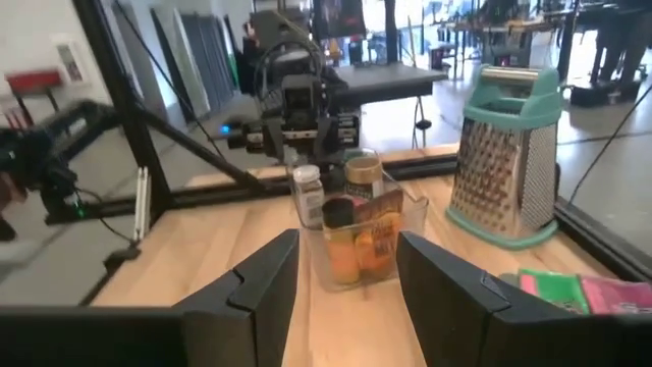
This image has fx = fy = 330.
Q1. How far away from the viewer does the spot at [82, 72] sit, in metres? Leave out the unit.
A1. 4.25

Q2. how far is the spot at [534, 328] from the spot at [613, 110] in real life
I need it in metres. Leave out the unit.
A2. 4.61

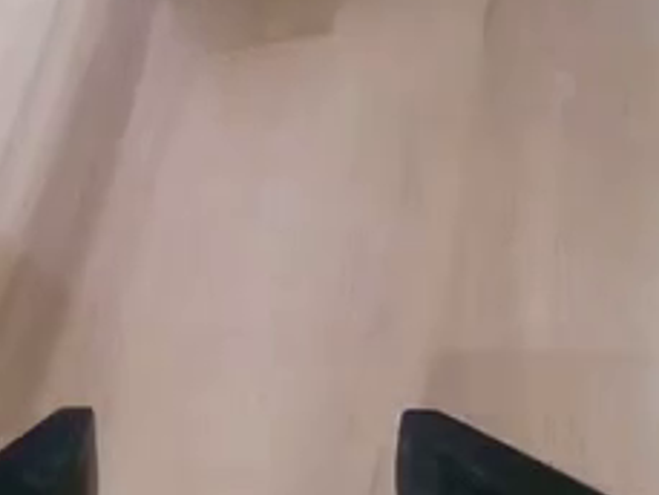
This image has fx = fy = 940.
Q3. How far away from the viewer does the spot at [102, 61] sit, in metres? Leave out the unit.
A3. 0.33

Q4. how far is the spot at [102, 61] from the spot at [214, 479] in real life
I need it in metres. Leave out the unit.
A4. 0.17

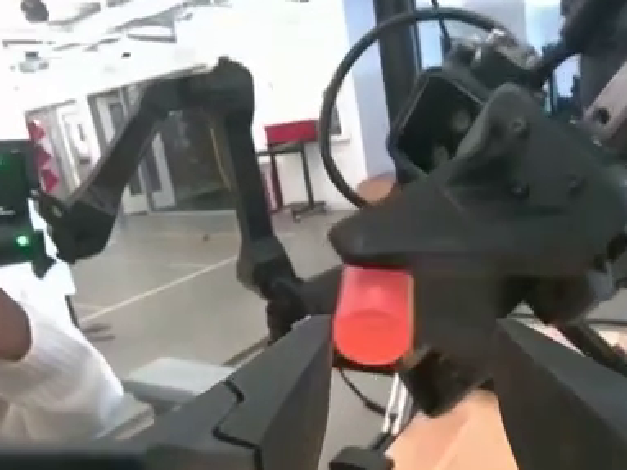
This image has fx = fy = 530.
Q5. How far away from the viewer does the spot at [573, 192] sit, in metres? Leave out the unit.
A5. 0.15

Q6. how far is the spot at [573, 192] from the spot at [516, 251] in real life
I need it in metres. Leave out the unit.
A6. 0.03

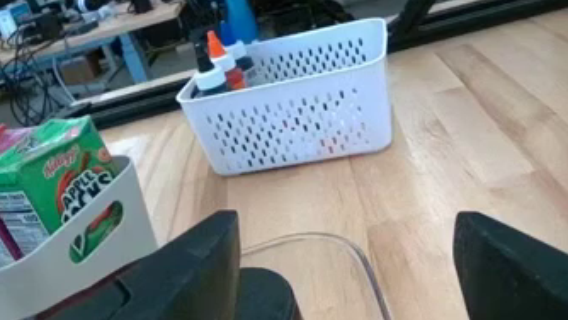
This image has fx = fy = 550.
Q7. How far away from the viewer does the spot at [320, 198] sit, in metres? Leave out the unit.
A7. 0.46

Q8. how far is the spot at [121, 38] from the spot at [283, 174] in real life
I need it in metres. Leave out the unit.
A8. 2.04

